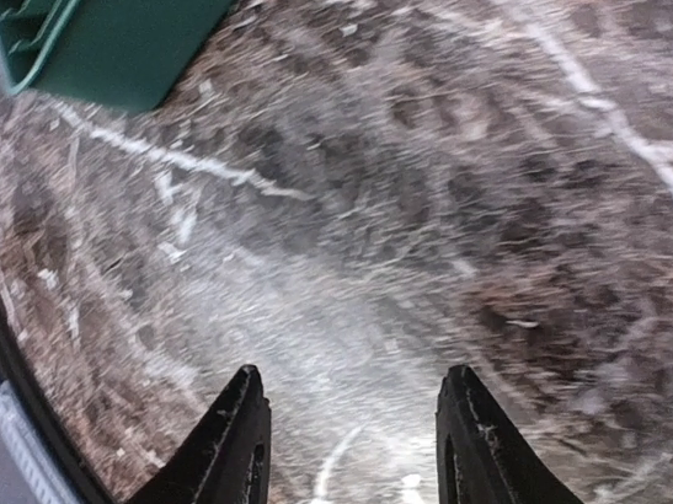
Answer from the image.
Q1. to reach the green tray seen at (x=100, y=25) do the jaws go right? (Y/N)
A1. N

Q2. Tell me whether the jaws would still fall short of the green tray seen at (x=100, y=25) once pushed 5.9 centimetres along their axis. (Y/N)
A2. Y

